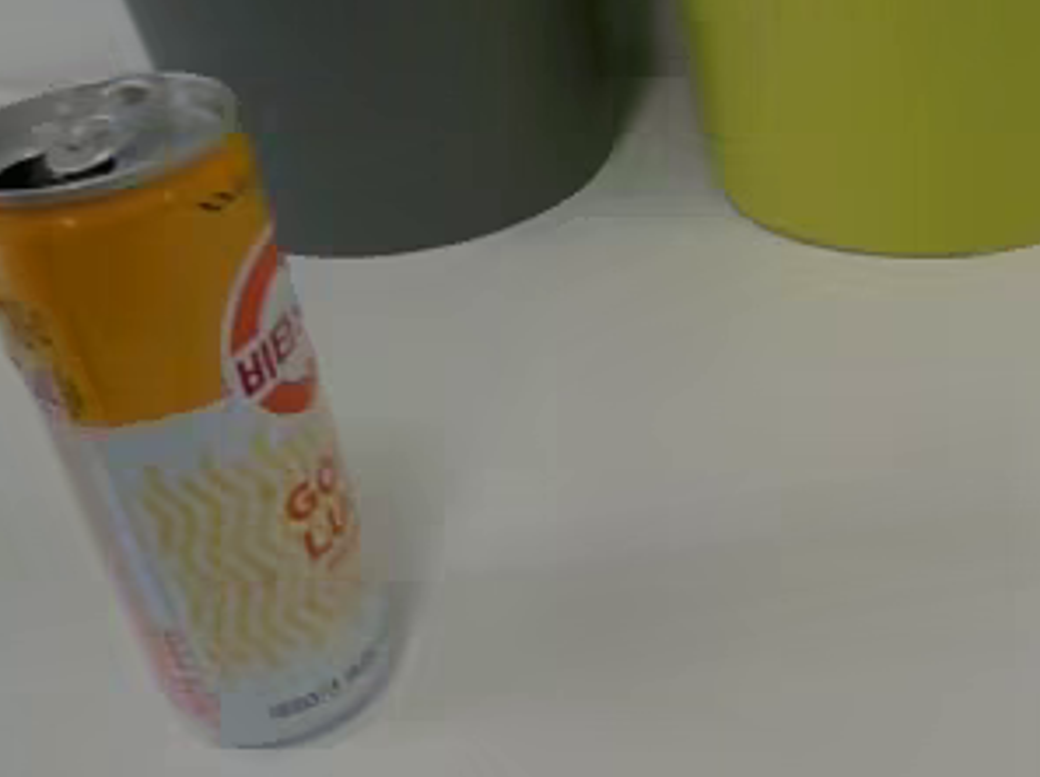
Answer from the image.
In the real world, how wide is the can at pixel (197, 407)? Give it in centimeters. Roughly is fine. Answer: 5 centimeters
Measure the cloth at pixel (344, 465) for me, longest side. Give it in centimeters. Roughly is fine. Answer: not visible
